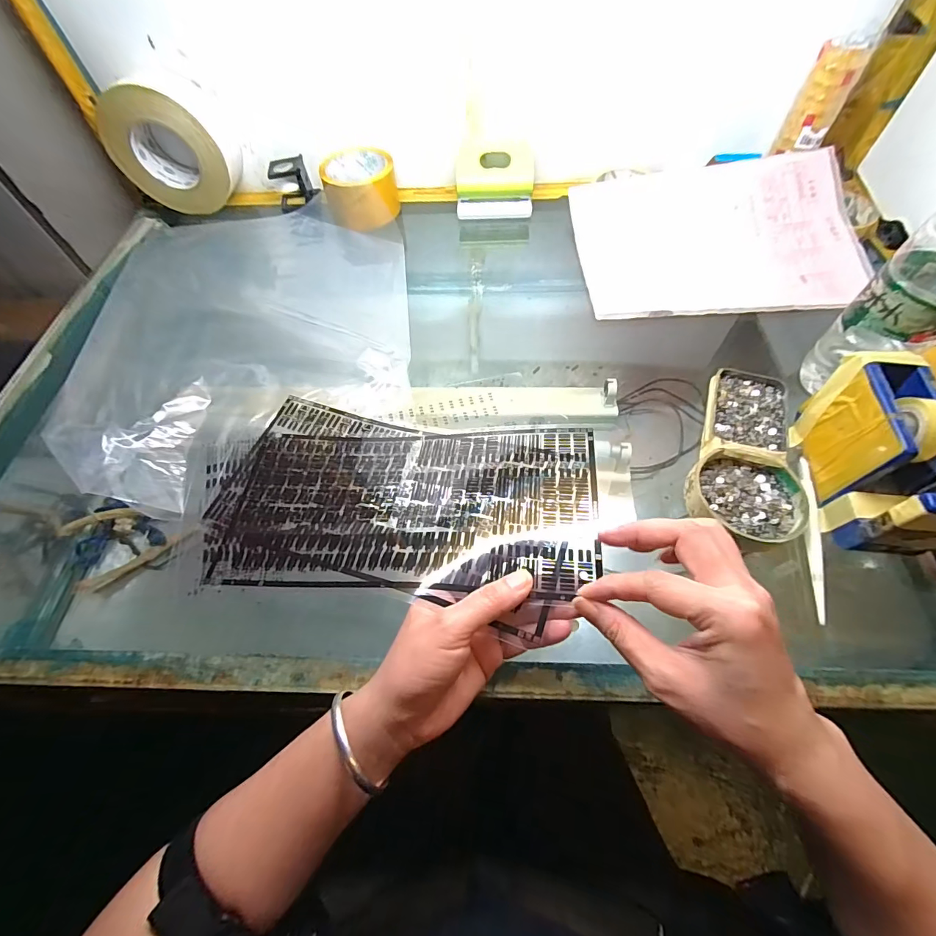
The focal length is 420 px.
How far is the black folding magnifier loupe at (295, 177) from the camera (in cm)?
59.1
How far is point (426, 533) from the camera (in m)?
0.33
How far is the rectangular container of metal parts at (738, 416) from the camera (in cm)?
36.8
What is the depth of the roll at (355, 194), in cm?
55.7
